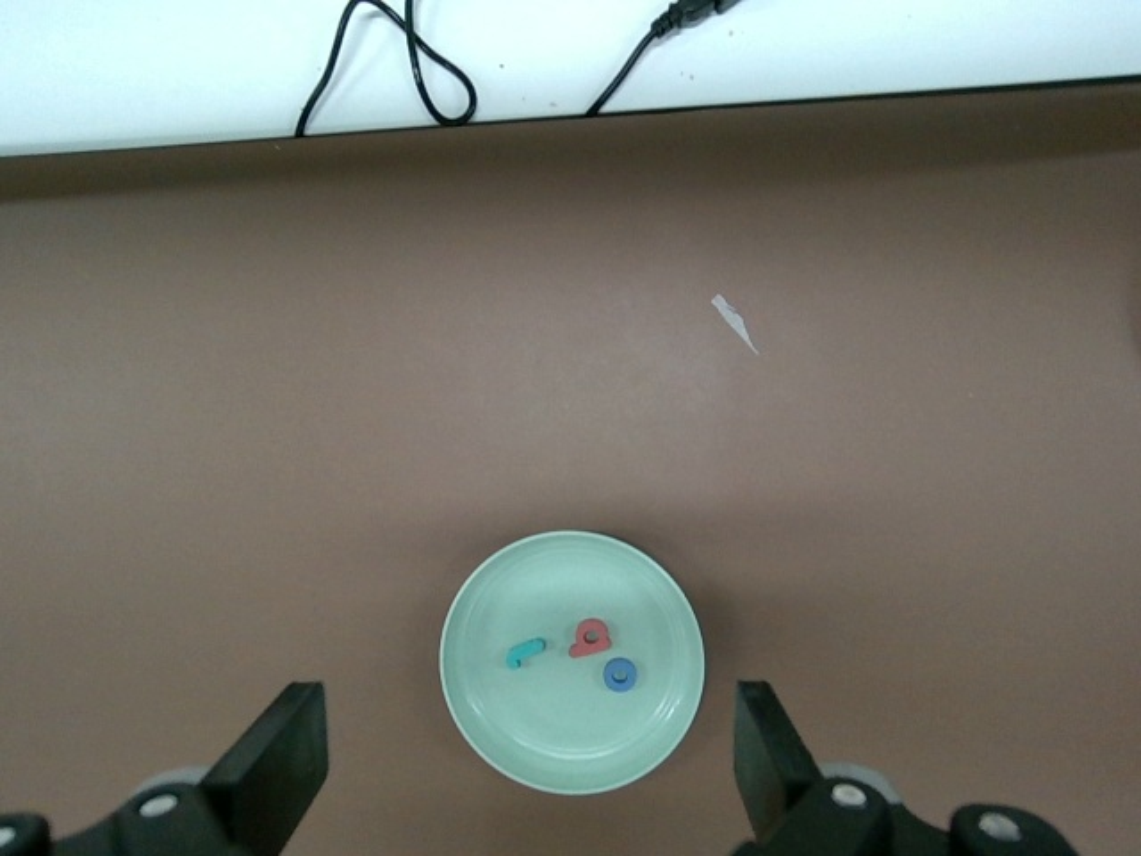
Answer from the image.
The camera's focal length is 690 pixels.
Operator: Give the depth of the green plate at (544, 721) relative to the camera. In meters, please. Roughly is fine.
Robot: 0.53 m
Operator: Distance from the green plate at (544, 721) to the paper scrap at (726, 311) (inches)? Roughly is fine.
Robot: 14 in
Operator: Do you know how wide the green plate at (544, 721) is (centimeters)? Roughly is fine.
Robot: 20 cm
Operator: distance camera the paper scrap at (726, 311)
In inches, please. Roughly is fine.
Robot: 21 in
